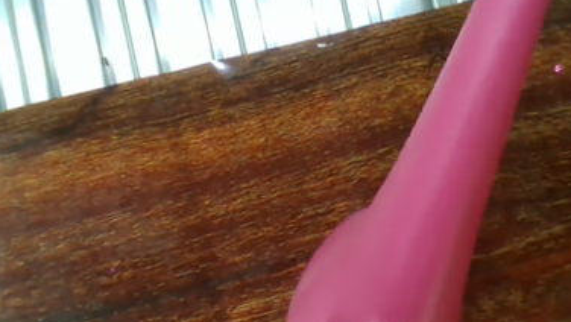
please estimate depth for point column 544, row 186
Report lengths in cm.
Its depth is about 48.6 centimetres.

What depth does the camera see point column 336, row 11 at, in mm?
I'd say 508 millimetres.

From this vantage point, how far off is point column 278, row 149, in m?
Maybe 0.498 metres.

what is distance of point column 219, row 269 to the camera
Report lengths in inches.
Depth: 19.3 inches.

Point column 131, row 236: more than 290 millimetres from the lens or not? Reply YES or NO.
YES

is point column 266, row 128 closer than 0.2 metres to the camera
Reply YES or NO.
NO

